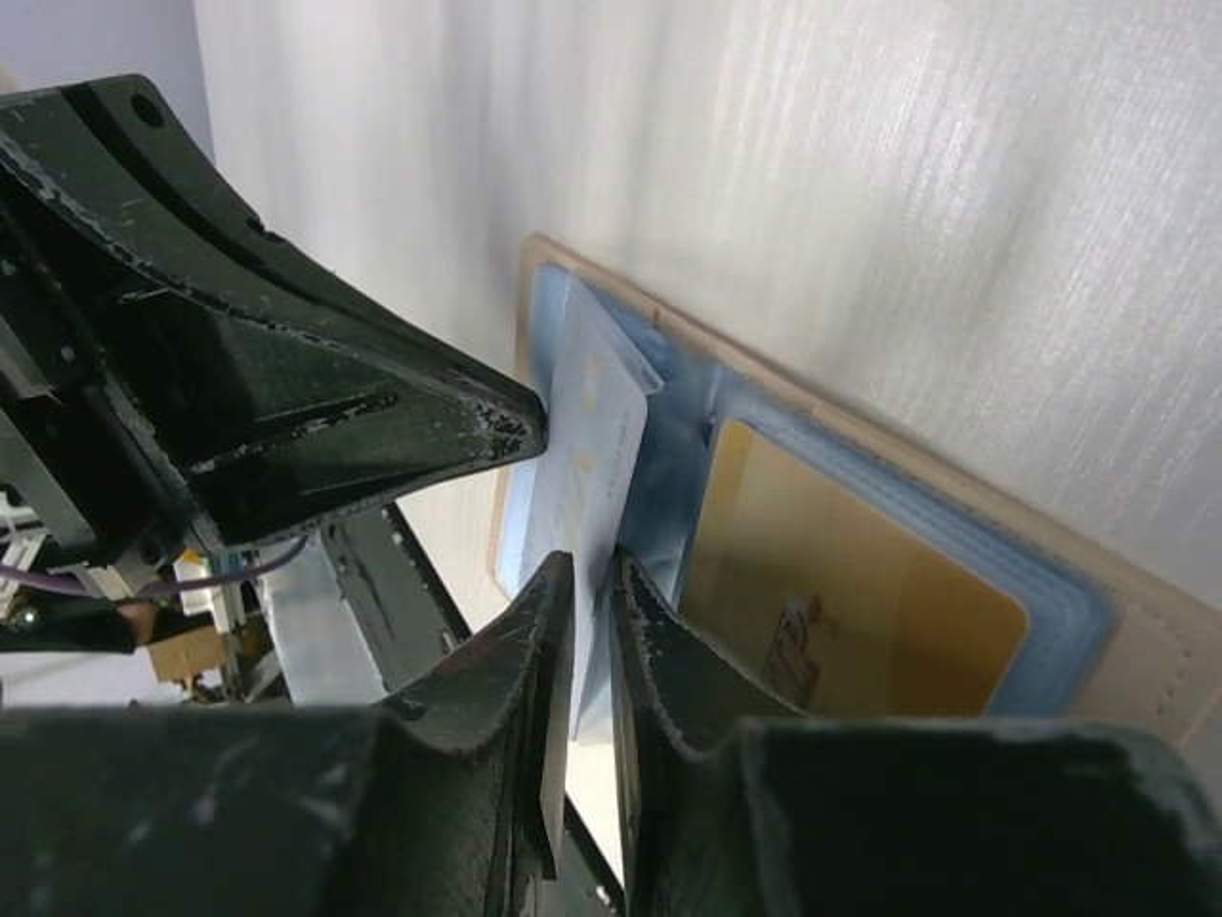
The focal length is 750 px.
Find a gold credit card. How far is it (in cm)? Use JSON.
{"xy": [860, 621], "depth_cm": 11.2}
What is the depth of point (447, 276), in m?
0.237
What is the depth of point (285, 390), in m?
0.170
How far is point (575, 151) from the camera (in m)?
0.161
